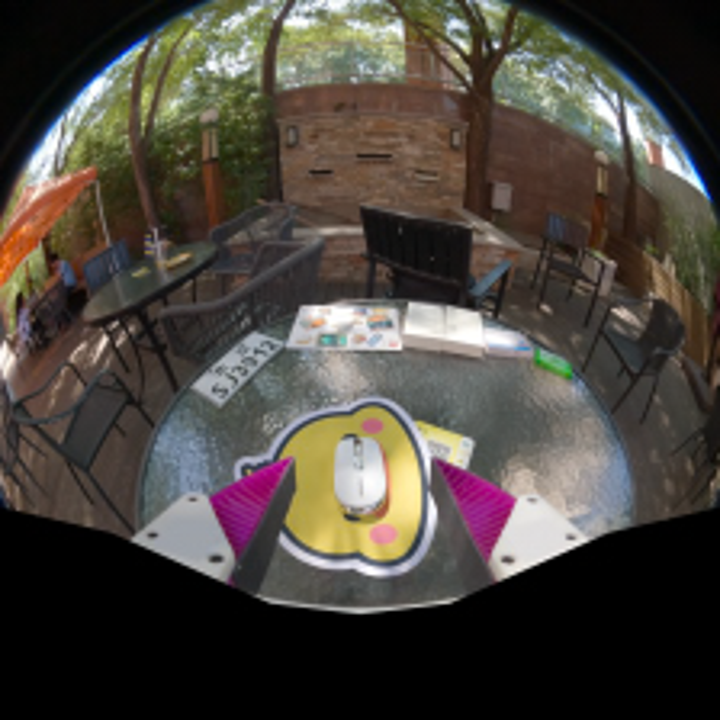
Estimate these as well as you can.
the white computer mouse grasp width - 2.1 inches
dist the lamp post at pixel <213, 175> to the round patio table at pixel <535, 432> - 145.0 inches
